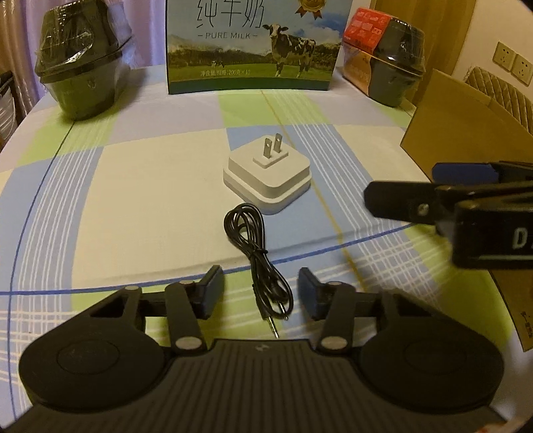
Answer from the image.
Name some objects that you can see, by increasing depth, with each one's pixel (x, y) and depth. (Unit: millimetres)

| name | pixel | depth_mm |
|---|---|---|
| black audio cable | [244, 225] | 187 |
| white power adapter | [269, 176] | 189 |
| black plastic food container | [384, 57] | 330 |

